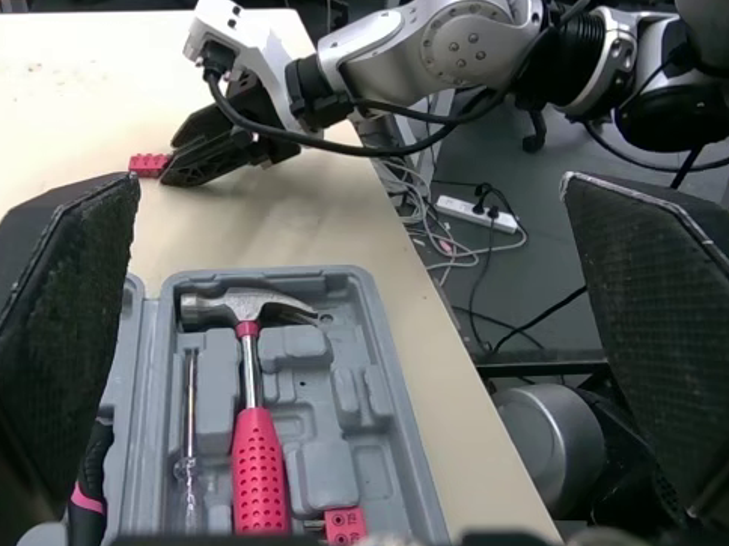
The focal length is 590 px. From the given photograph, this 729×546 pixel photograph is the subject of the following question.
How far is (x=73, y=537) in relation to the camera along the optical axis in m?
0.210

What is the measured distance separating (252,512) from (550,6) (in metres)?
0.315

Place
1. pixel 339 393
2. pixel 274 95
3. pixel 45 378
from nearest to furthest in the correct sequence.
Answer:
pixel 45 378
pixel 339 393
pixel 274 95

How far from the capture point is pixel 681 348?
0.073 meters

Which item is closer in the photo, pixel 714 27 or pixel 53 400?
pixel 53 400

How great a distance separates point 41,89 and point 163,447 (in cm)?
41.8

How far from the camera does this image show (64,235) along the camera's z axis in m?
0.067

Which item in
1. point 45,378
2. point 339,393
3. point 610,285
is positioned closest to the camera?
point 45,378

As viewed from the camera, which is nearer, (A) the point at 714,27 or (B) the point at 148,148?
(A) the point at 714,27

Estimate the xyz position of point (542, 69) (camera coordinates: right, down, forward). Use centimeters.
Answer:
(10.7, -12.2, 35.5)

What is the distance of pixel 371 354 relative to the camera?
30.5 cm

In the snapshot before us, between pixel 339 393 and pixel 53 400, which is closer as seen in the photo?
pixel 53 400

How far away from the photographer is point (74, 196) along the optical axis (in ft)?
0.248

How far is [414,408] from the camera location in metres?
0.294

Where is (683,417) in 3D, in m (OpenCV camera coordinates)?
(0.038, 0.017, 0.073)

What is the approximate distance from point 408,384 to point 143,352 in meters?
0.132

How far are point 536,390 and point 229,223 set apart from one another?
0.263 m

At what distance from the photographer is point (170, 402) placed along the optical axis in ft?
0.862

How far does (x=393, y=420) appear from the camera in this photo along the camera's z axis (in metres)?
0.273

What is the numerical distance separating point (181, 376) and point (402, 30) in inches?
9.00

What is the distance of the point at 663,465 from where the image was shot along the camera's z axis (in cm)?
7.8

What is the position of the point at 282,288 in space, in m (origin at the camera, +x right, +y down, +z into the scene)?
(-0.047, 0.008, 0.331)

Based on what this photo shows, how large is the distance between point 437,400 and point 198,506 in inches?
4.99
